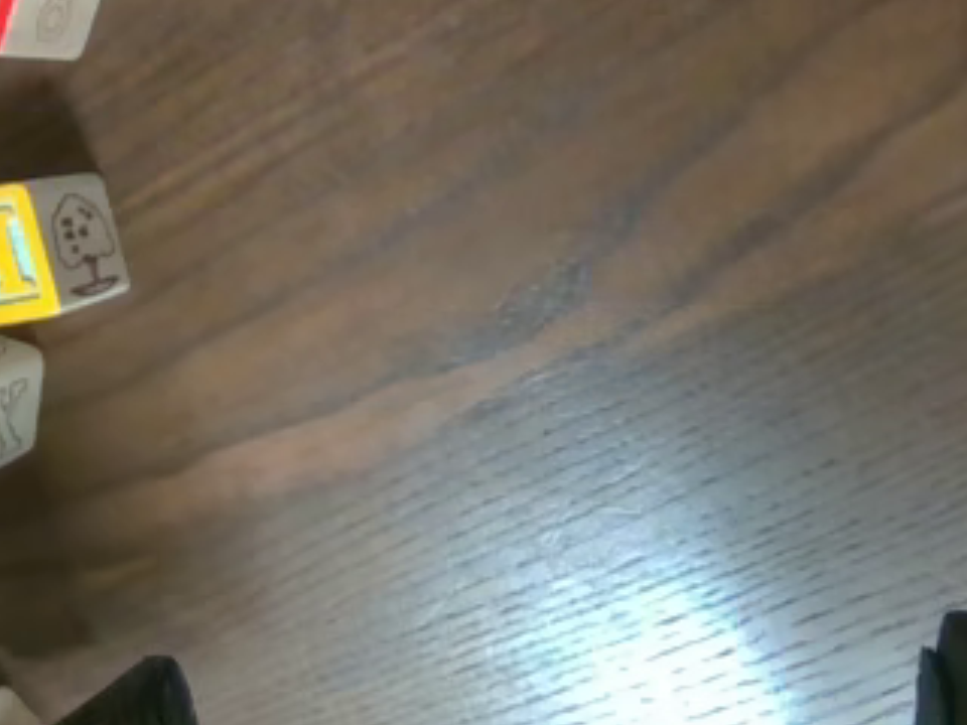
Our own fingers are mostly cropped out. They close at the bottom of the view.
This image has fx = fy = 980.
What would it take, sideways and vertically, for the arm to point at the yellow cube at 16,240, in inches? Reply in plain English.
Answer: Adjust 4.6 in left and 0.2 in up.
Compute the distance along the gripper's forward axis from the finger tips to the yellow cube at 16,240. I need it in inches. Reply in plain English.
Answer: Roughly 5.4 in.
